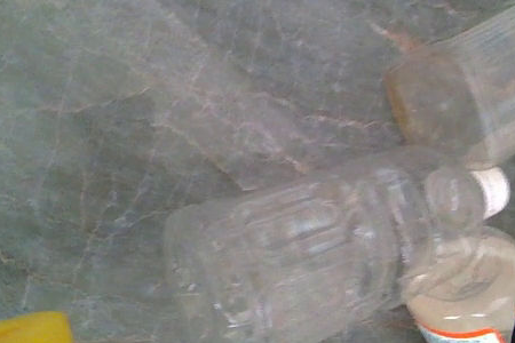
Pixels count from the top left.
The bottle near (274, 269) lies roughly 0.046 m from the fingertips.
